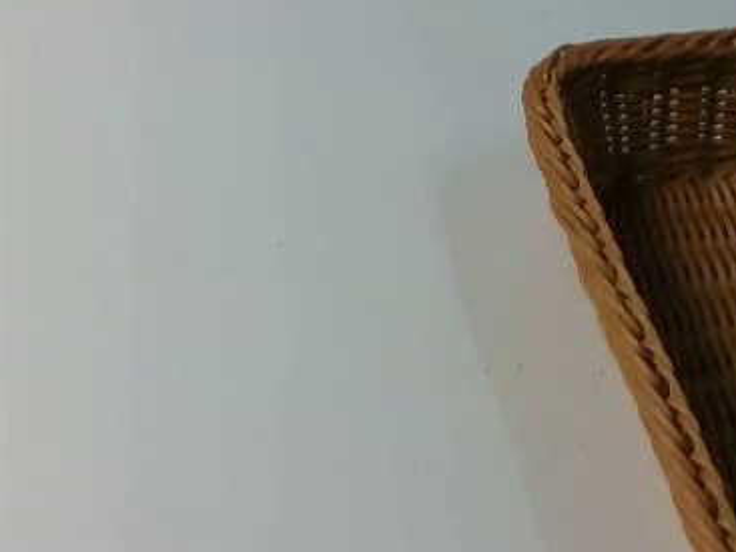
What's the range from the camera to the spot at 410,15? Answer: 0.670 meters from the camera.
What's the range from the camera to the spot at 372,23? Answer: 0.664 meters from the camera.
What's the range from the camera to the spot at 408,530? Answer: 0.450 meters from the camera.
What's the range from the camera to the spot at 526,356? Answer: 0.509 meters from the camera.
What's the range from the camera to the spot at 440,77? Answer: 0.634 meters from the camera.
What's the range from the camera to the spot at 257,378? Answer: 0.495 meters from the camera.
